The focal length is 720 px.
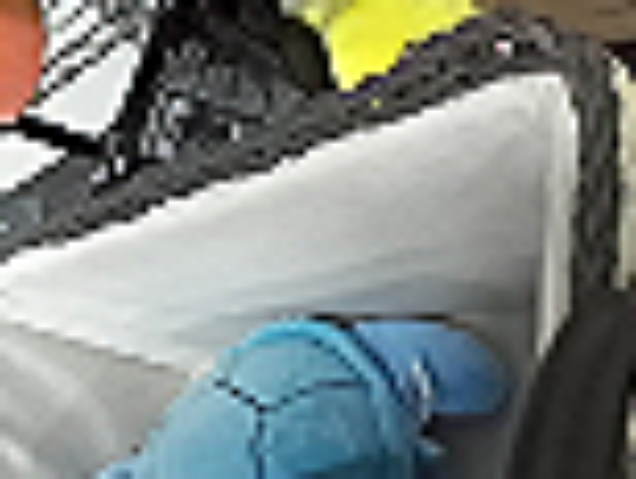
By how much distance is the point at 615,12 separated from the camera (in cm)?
62.1

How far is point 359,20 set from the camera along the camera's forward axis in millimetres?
751

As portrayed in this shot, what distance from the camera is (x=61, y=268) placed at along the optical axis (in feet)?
1.237

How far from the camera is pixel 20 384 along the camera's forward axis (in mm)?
415

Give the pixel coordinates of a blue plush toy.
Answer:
(309, 408)

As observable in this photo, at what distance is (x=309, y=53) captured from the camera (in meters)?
0.835

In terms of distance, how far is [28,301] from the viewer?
406 mm

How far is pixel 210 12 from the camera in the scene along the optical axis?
0.807 meters

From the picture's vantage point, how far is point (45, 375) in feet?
1.385
